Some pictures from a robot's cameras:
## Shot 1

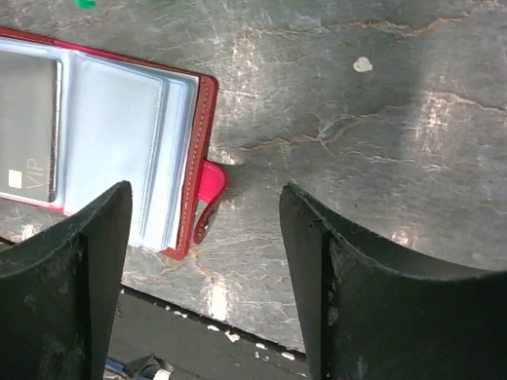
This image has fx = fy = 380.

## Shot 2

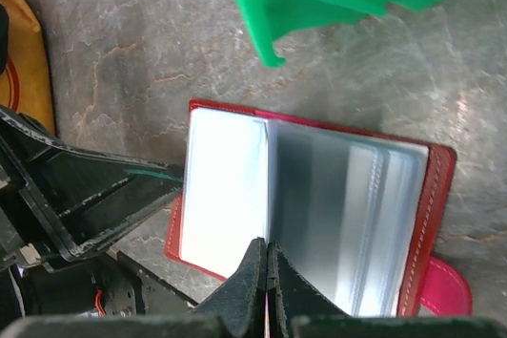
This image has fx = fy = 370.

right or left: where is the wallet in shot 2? right
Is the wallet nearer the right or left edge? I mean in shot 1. left
